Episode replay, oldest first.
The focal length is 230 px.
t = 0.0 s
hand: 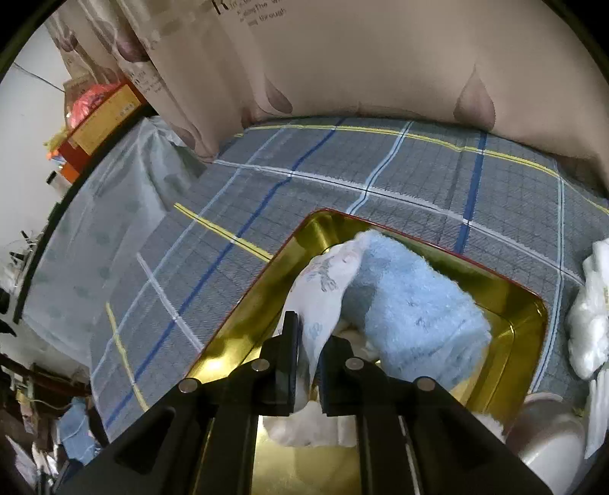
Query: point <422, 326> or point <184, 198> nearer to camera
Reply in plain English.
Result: Between point <184, 198> and point <422, 326>, the nearer to the camera turns out to be point <422, 326>.
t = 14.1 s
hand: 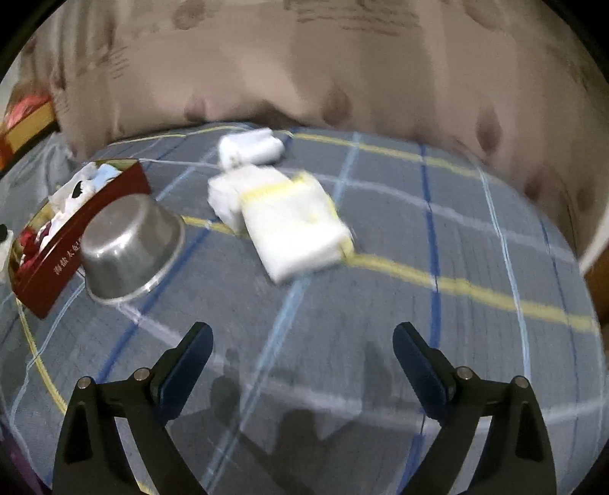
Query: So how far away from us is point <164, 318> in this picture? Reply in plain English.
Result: The camera depth at point <164, 318> is 14.6 centimeters.
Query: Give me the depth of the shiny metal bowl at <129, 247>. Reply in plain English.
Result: The estimated depth of the shiny metal bowl at <129, 247> from the camera is 15.1 centimeters.
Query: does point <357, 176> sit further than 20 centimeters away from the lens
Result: Yes.
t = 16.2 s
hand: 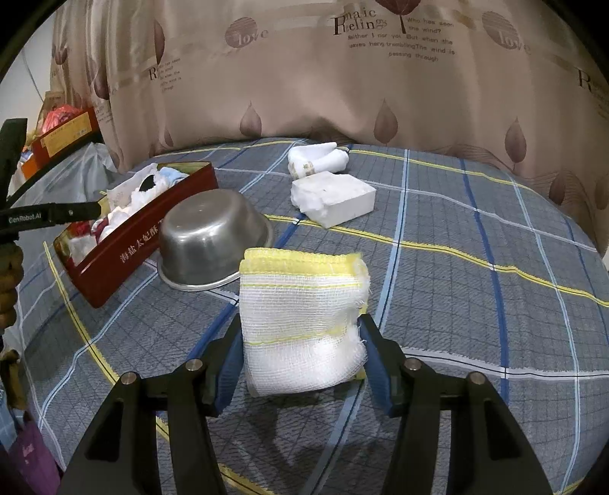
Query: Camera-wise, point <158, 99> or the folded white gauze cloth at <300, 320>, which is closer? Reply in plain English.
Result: Looking at point <158, 99> and the folded white gauze cloth at <300, 320>, the camera sits closer to the folded white gauze cloth at <300, 320>.
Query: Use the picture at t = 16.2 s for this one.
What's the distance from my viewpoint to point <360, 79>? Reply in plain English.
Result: Point <360, 79> sits 30.6 centimeters from the camera.
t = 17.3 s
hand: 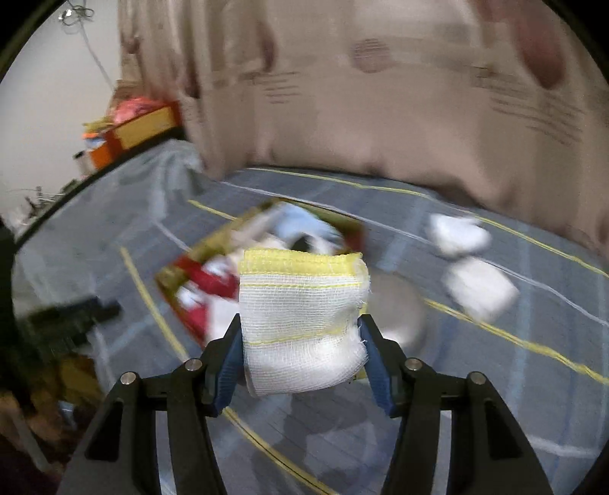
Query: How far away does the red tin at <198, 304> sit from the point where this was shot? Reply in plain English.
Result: From the viewpoint of this photo, the red tin at <198, 304> is 23.7 centimeters away.
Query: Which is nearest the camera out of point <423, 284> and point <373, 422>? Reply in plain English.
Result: When point <423, 284> and point <373, 422> are compared by distance to the camera, the closer is point <373, 422>.
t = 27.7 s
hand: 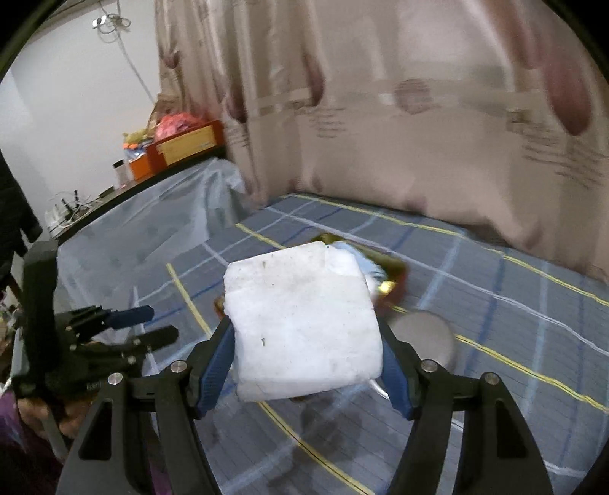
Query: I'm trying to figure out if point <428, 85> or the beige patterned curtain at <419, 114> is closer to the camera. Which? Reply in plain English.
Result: When point <428, 85> and the beige patterned curtain at <419, 114> are compared by distance to the camera, the closer is point <428, 85>.
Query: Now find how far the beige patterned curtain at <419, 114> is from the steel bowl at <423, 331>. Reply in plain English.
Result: From the steel bowl at <423, 331> to the beige patterned curtain at <419, 114> it is 39.4 centimeters.
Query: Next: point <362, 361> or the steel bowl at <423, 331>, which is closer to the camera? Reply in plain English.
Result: Of the steel bowl at <423, 331> and point <362, 361>, the one nearer the lens is point <362, 361>.
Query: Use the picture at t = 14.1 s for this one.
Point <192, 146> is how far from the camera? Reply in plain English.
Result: The distance from the camera to point <192, 146> is 34.0 centimeters.
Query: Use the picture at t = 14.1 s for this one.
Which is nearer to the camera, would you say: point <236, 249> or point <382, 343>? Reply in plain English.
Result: Of the two, point <236, 249> and point <382, 343>, the one nearest the camera is point <382, 343>.
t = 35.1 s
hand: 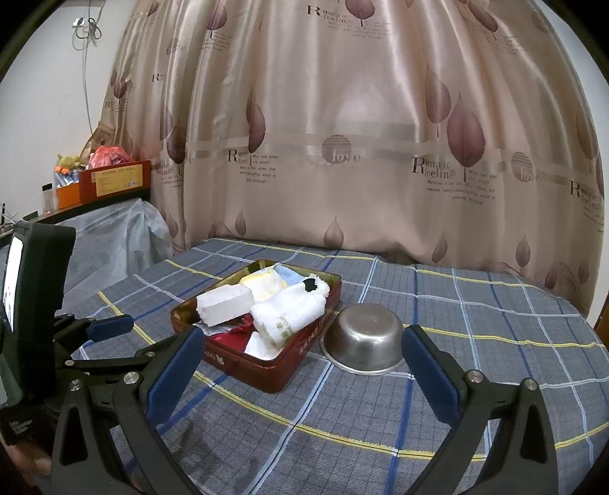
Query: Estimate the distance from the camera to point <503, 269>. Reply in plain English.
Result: The camera is separated from point <503, 269> by 46.0 centimeters.
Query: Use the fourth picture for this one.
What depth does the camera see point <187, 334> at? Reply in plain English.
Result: Looking through the camera, point <187, 334> is about 24.5 centimeters away.
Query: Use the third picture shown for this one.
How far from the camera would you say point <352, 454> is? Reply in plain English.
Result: Looking through the camera, point <352, 454> is about 8.8 centimeters away.
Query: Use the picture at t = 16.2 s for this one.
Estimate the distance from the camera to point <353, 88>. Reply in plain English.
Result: Point <353, 88> lies at roughly 32.4 centimeters from the camera.
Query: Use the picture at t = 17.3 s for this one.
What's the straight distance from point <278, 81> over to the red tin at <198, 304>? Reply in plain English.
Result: Between point <278, 81> and the red tin at <198, 304>, the distance is 45.6 centimeters.
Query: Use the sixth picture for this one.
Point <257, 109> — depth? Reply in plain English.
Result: The camera is separated from point <257, 109> by 51.5 centimeters.
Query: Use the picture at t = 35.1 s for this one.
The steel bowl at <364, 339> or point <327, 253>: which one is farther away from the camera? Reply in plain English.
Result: For the steel bowl at <364, 339> versus point <327, 253>, the deeper object is point <327, 253>.
